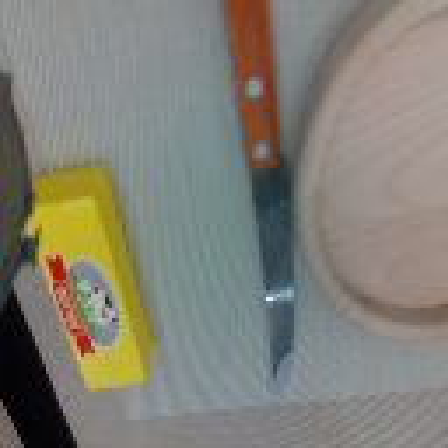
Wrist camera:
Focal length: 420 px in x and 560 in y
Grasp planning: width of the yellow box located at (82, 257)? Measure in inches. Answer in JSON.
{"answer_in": 1.6}

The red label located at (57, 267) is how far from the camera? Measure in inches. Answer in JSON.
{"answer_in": 8.4}

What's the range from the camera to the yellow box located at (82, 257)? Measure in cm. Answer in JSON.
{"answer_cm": 21.0}

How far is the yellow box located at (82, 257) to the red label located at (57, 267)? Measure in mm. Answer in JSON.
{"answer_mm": 14}

